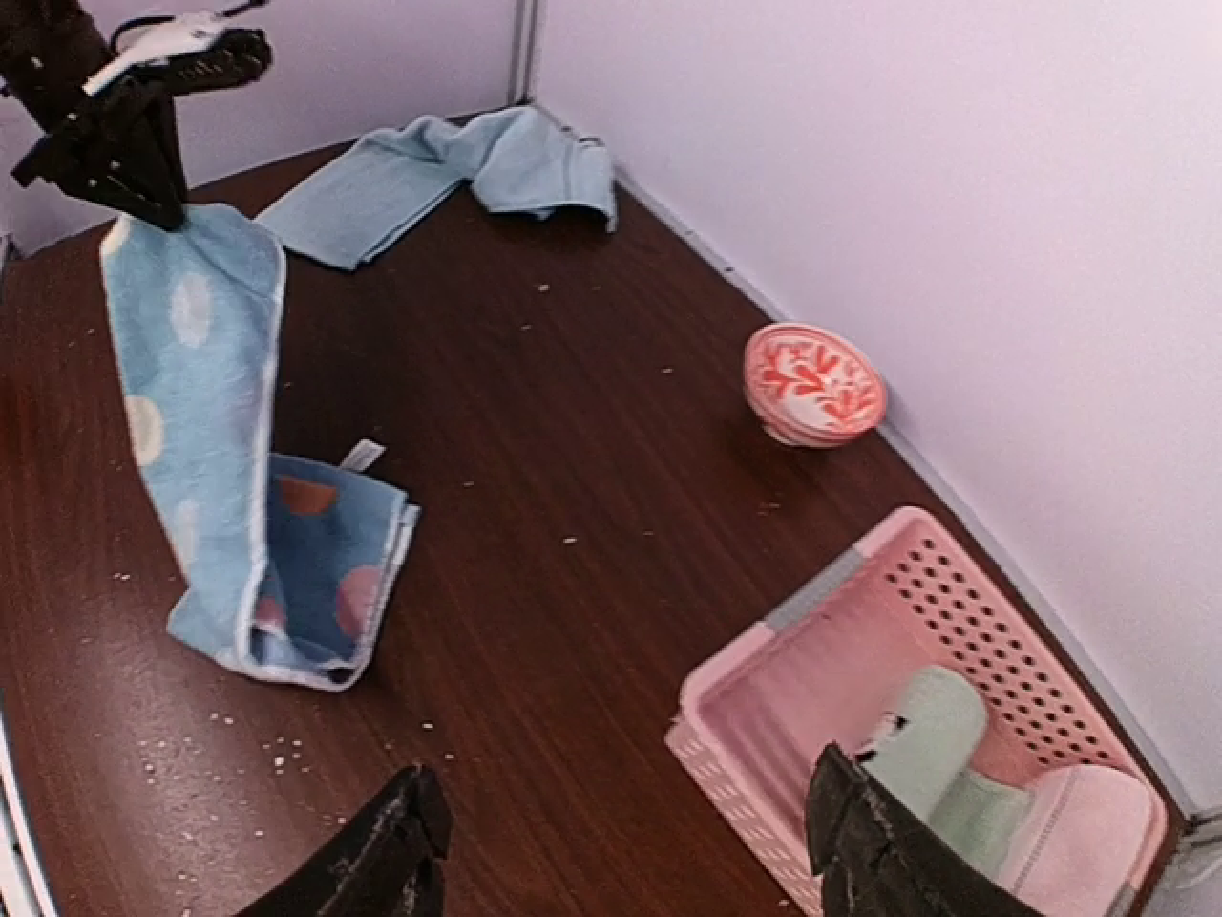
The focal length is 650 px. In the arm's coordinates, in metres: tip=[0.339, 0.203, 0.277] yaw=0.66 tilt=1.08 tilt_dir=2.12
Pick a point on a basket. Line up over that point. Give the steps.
Basket: at (902, 606)
Spot straight below the gripper: (534, 857)
Offset right in the picture ≈ 0.244 m
Offset up in the picture ≈ 0.154 m
Picture right, in the arm's axes = (cos(yaw), sin(yaw)) = (cos(0.66), sin(0.66)) = (0.790, 0.613)
Picture up, in the arm's axes = (-sin(yaw), cos(yaw)) = (-0.613, 0.790)
Move = offset right * picture right + offset up * picture up = 0.244 * (0.790, 0.613) + 0.154 * (-0.613, 0.790) = (0.098, 0.271) m
Goal = tip + move = (0.339, 0.203) + (0.098, 0.271) = (0.437, 0.474) m
Distance to move = sqrt(0.098^2 + 0.271^2) = 0.288 m
Lined up to begin with (within 0.02 m)? 0.288 >= 0.02, so no
